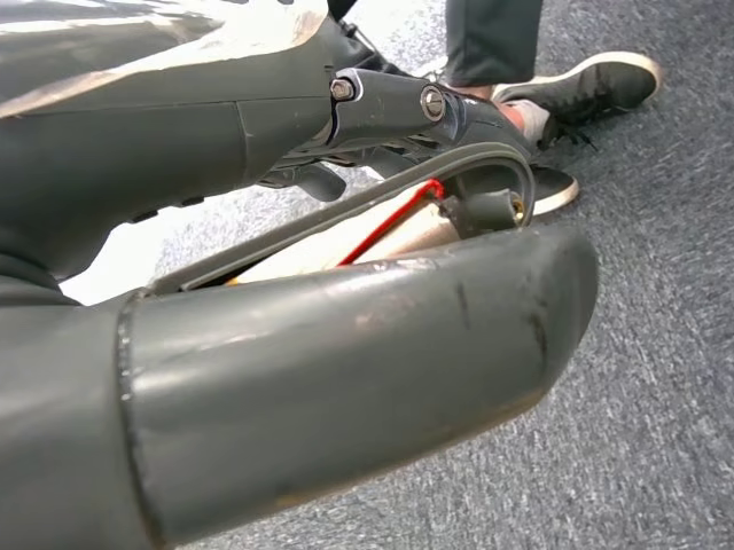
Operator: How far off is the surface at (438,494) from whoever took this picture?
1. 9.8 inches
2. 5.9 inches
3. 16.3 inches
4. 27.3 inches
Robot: 4.
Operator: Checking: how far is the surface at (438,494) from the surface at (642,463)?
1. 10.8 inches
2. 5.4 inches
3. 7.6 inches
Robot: 1.
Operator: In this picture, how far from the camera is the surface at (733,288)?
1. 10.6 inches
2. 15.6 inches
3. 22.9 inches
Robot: 3.
